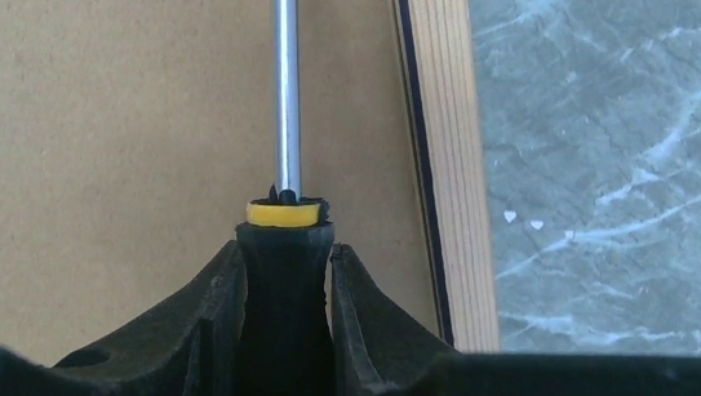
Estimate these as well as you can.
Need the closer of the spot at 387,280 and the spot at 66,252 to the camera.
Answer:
spot at 66,252
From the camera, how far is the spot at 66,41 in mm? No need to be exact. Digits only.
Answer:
130
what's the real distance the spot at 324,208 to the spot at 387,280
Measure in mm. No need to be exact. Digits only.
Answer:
56
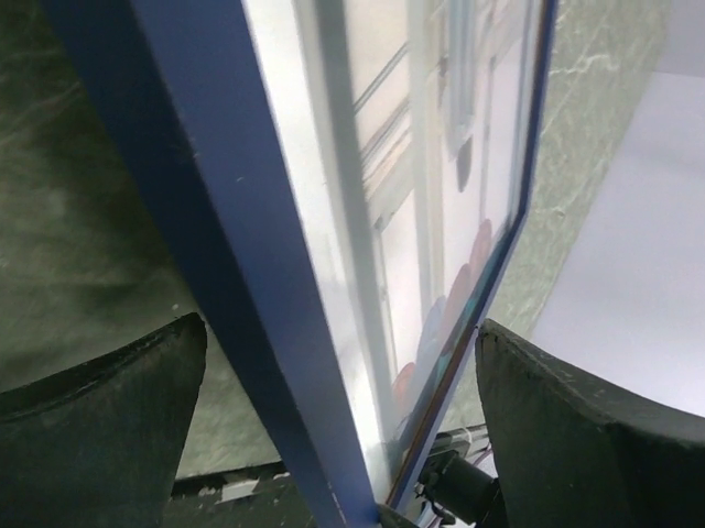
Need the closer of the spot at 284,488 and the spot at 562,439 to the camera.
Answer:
spot at 562,439
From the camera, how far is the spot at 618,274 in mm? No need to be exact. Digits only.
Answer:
808
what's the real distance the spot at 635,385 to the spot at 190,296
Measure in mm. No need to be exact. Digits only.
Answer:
795
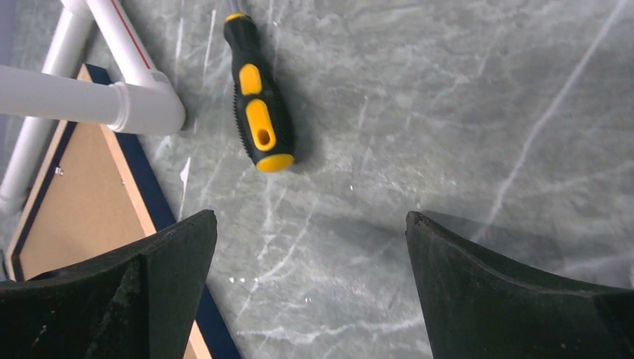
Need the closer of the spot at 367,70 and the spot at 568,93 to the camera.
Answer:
spot at 568,93
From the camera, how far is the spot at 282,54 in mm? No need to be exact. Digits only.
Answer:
199
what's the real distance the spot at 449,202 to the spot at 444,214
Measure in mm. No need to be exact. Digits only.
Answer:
6
